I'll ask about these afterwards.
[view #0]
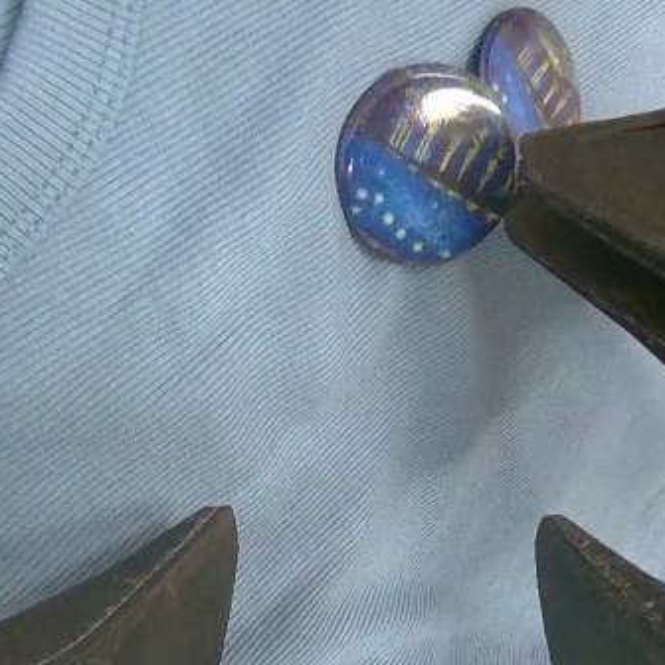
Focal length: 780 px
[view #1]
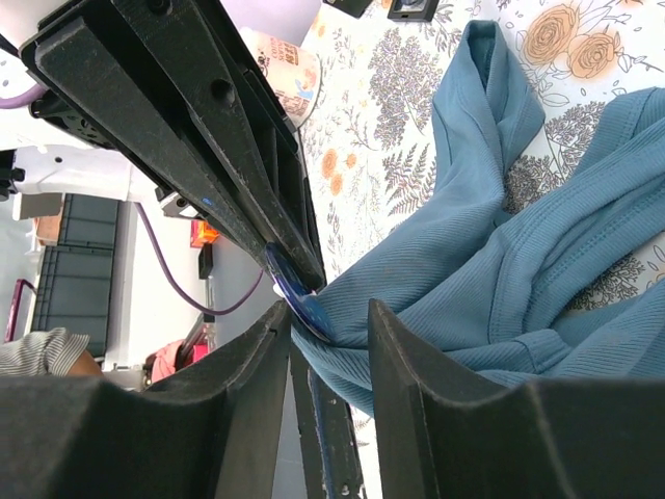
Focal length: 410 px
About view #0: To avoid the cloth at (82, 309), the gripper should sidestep right.
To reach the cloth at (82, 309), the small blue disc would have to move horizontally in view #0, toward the left.
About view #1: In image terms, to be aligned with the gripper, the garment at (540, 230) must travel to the left.
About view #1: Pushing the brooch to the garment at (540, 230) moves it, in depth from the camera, farther
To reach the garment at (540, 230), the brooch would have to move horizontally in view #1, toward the right.
